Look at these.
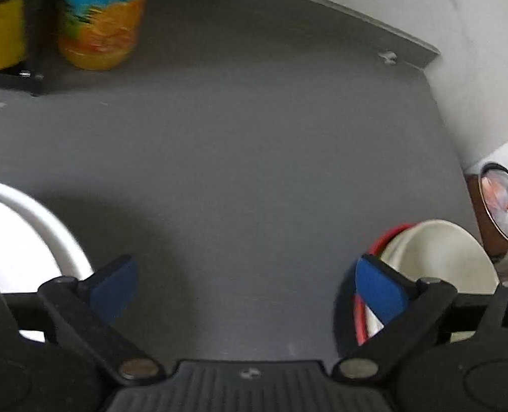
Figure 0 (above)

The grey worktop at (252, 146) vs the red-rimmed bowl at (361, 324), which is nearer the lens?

the red-rimmed bowl

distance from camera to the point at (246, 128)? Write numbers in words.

thirty-nine centimetres

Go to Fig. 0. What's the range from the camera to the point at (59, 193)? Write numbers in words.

twenty-eight centimetres

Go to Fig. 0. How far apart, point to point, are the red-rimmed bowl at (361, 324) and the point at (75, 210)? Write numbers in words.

twenty-four centimetres

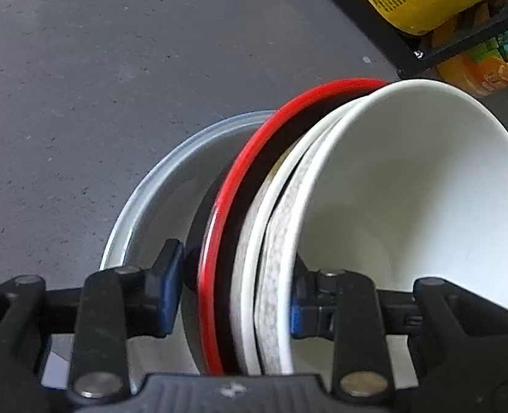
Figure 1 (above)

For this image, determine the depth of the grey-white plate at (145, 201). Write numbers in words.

nineteen centimetres

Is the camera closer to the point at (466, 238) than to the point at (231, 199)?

no

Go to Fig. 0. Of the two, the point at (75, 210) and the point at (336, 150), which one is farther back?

the point at (336, 150)

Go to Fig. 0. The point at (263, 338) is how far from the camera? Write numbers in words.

thirty-one centimetres

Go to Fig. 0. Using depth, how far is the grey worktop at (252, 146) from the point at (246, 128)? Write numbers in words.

two centimetres

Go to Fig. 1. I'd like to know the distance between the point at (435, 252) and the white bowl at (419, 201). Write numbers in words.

three centimetres

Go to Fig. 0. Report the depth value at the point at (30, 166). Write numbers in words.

twenty-eight centimetres

